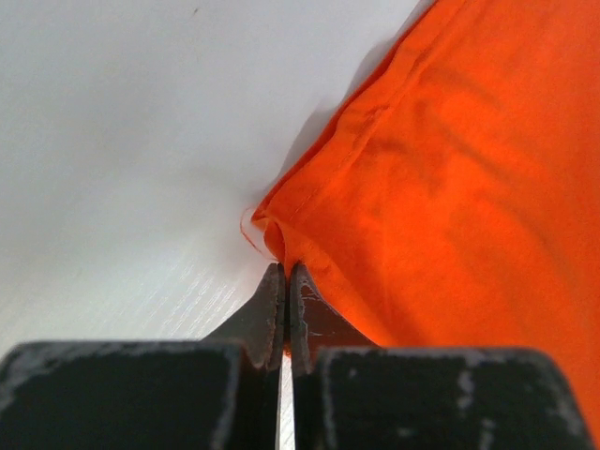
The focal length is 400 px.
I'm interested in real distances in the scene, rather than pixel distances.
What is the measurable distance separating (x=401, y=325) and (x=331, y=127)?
0.338ft

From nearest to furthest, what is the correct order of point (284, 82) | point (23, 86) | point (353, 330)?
point (353, 330) → point (23, 86) → point (284, 82)

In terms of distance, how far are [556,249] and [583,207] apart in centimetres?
3.2

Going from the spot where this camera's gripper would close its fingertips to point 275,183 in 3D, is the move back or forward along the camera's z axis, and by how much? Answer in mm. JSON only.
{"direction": "forward", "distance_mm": 25}

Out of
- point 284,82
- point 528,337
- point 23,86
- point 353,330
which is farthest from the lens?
point 528,337

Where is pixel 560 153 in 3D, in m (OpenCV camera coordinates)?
(0.148, -0.041, 0.229)

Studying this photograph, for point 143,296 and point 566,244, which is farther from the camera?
point 566,244

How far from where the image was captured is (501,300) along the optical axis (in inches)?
8.84

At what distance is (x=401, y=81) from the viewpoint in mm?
190

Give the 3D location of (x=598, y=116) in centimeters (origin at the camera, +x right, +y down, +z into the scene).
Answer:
(17.5, -6.4, 23.7)

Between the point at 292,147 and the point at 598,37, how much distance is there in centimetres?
19.6

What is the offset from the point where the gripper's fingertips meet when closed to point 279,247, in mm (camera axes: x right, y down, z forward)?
(-4, -8, 25)

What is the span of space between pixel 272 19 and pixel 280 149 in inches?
2.10

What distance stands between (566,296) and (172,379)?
269mm

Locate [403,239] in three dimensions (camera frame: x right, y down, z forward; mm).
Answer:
(51, 7, 198)

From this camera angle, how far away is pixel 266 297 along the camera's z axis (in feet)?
0.352

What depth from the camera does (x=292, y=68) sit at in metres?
0.172

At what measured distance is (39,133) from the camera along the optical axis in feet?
0.460

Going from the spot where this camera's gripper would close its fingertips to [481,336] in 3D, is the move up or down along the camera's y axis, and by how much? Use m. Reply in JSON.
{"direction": "down", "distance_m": 0.043}

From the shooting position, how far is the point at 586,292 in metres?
0.245

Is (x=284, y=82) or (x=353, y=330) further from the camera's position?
(x=284, y=82)

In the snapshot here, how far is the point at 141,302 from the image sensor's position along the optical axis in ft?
0.523

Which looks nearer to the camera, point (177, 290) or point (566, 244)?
point (177, 290)

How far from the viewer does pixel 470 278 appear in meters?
0.215

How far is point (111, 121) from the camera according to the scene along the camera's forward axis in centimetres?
14.8

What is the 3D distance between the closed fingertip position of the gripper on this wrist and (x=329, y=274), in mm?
38

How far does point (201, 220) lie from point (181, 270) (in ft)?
0.072
